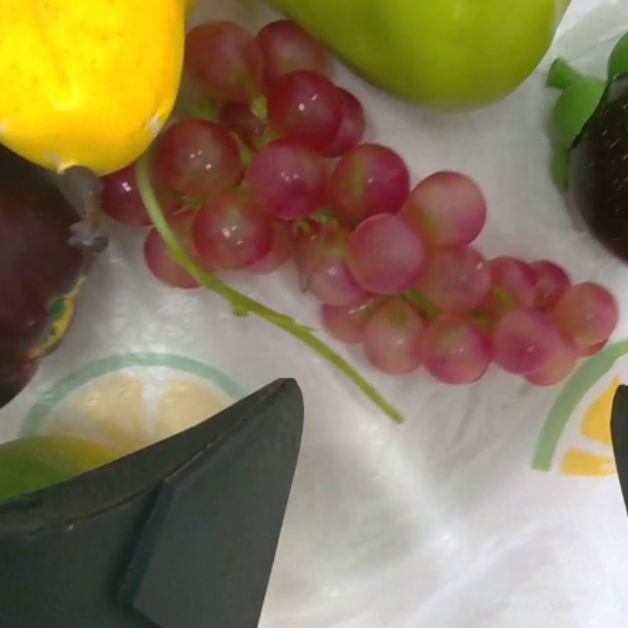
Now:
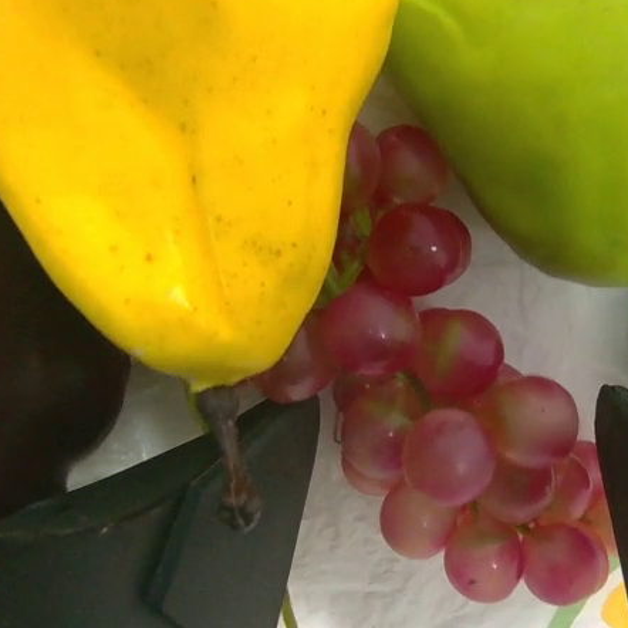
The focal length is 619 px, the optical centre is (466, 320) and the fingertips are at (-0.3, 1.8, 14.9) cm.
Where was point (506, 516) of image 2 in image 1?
[454, 302]
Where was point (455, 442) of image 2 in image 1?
[382, 233]
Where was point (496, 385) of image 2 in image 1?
[410, 195]
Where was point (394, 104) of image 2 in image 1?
[263, 10]
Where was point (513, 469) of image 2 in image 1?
[441, 251]
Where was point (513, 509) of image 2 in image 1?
[458, 294]
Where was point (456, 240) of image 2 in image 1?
[338, 96]
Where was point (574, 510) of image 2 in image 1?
[525, 299]
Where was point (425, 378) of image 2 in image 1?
[348, 205]
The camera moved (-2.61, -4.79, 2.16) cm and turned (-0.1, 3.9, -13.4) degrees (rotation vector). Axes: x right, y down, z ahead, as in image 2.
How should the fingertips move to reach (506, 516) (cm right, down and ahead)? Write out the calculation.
Same point in image 1: (454, 302)
Lens distortion: small
Without the rotation = (454, 302) rotated by (0.1, -3.9, 13.4) degrees = (417, 294)
Parallax in y = 294 - 516 = -222 px
Pixels from centre = 294 - 320 = -26 px
Depth = (focal length * move down - pixels from centre * move ahead) / parallax = (619 * (-4.79) - (-26) * 2.16) / (-222) = (-2965.01 - (-56.16)) / (-222) = -2908.85 / (-222) = 13.1 cm
Right of the camera = (x - centre x) * depth / focal length = (506 - 466) * 13.1 / 619 = 0.8 cm
Down from the camera = (y - centre y) * depth / focal length = (516 - 320) * 13.1 / 619 = 4.1 cm
Offset = (right, down, depth) - fingertips = (0.8, 4.1, 13.1) - (-0.3, 1.8, 14.9) = (1.1, 2.3, -1.8) cm
Between the fingers? maybe
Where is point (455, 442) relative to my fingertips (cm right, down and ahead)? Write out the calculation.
Same point in image 1: (382, 233)
Lens distortion: small
Without the rotation = (382, 233) rotated by (0.1, -3.9, 13.4) degrees = (362, 209)
Parallax in y = 209 - 442 = -233 px
Pixels from centre = 209 - 320 = -111 px
Depth = (focal length * move down - pixels from centre * move ahead) / parallax = (619 * (-4.79) - (-111) * 2.16) / (-233) = (-2965.01 - (-239.76)) / (-233) = -2725.25 / (-233) = 11.7 cm
Right of the camera = (x - centre x) * depth / focal length = (455 - 466) * 11.7 / 619 = -0.2 cm
Down from the camera = (y - centre y) * depth / focal length = (442 - 320) * 11.7 / 619 = 2.3 cm
Offset = (right, down, depth) - fingertips = (-0.2, 2.3, 11.7) - (-0.3, 1.8, 14.9) = (0.1, 0.5, -3.2) cm
Between the fingers? no
